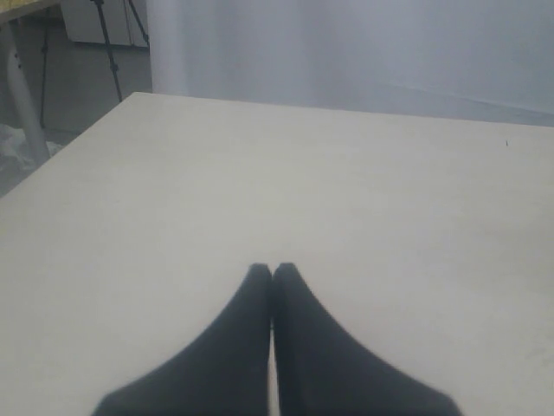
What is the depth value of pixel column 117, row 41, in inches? It's 118.7 inches away.
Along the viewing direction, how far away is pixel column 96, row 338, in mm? Estimated at 315 millimeters.
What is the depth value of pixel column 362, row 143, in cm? The camera is 57.1 centimeters from pixel column 362, row 143.
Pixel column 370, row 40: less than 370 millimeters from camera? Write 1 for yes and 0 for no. 0
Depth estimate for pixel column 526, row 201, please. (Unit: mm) 458 millimeters.
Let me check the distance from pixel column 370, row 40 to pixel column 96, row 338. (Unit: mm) approx 767 millimeters
